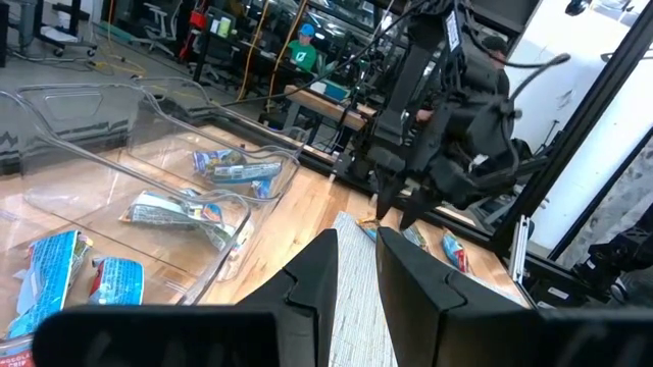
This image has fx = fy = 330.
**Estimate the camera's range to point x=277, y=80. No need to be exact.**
Roughly 344 centimetres from the viewpoint.

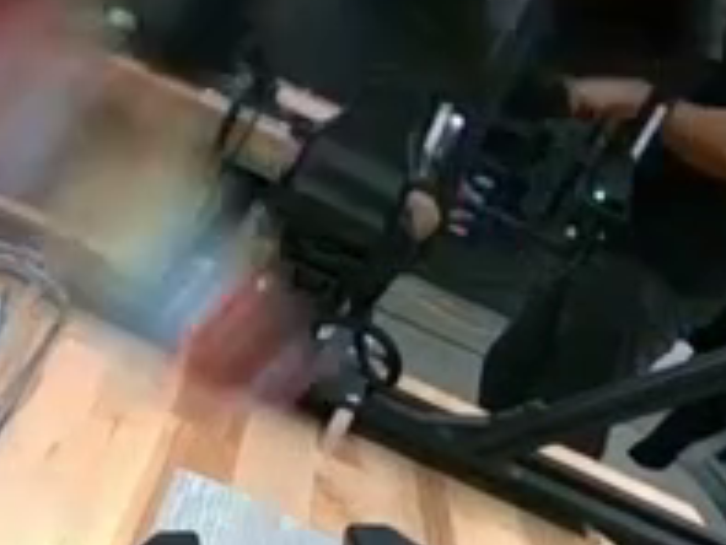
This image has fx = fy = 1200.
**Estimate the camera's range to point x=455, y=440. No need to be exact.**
Roughly 78 centimetres from the viewpoint.

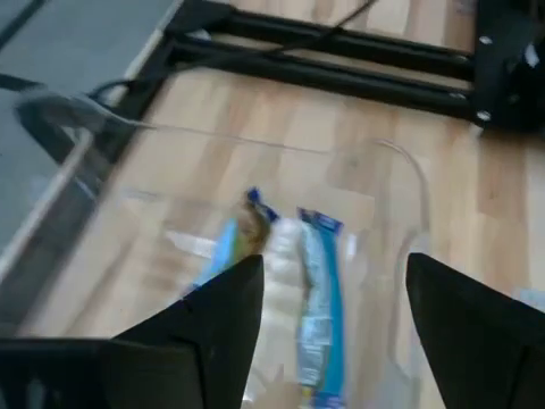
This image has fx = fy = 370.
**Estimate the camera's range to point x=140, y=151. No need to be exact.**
Roughly 34 centimetres from the viewpoint.

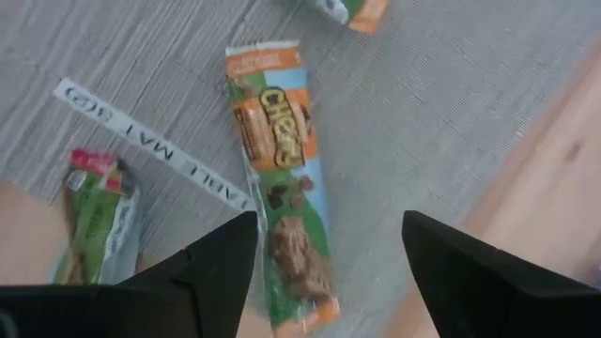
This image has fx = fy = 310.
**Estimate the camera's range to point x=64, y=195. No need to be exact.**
Roughly 12 centimetres from the viewpoint.

